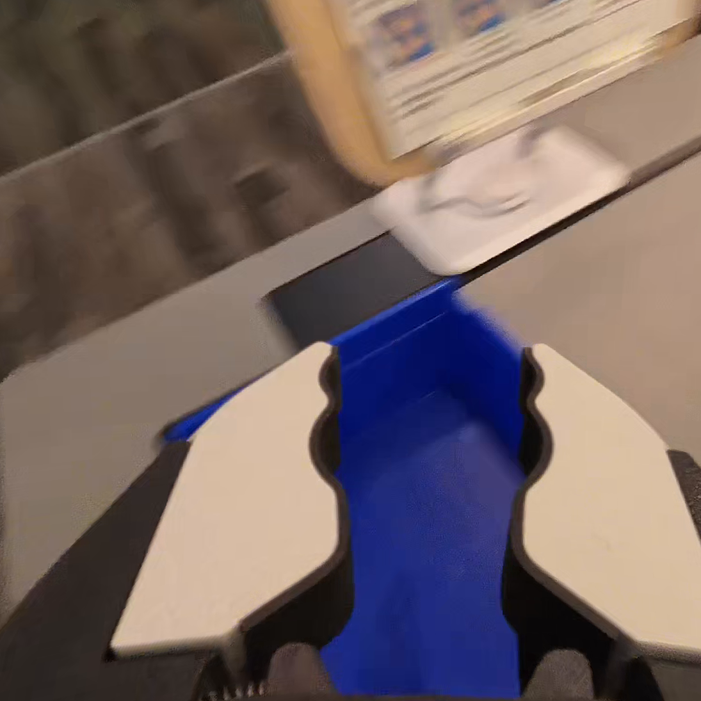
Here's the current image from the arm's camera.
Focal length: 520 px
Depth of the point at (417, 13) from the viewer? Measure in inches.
About 14.0 in from the camera.
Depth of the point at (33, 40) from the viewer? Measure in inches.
About 144.6 in from the camera.
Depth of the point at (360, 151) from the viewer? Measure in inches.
About 15.1 in from the camera.
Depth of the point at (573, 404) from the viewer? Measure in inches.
About 3.8 in from the camera.
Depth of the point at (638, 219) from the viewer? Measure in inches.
About 18.7 in from the camera.
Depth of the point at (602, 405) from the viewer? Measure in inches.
About 3.8 in from the camera.
